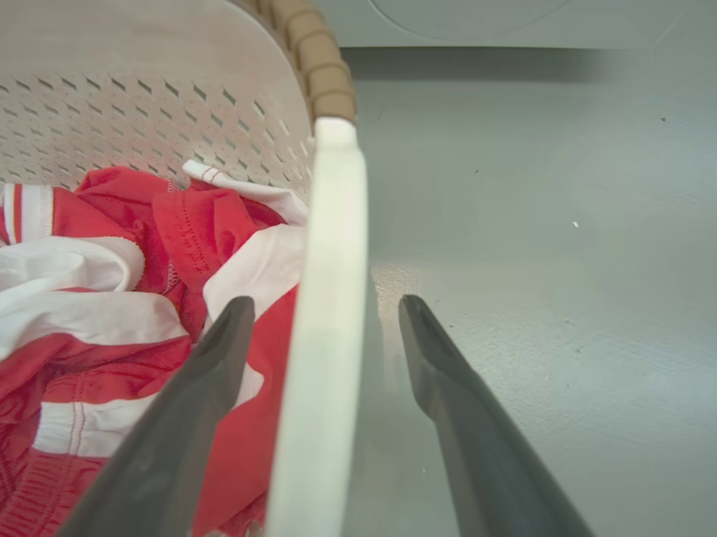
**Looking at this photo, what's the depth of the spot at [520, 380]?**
0.192 metres

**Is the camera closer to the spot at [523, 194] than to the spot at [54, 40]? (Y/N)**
N

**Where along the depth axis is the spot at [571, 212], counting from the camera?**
0.212 metres

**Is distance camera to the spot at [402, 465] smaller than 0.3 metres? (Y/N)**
Y

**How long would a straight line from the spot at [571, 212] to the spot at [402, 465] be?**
0.168 metres

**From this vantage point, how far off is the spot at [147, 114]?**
0.191 metres

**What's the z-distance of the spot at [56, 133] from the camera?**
0.202 metres

